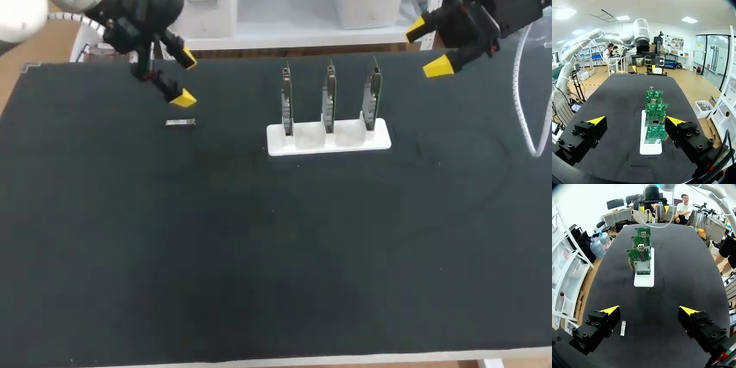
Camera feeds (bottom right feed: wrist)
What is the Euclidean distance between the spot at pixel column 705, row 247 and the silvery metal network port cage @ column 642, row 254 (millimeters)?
491 millimeters
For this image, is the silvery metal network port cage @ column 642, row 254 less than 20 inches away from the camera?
yes
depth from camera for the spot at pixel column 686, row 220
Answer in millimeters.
1431 millimeters
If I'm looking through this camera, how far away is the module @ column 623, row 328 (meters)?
0.228 meters
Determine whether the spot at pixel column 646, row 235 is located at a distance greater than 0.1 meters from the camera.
yes
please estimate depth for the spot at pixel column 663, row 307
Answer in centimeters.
26.1 centimeters
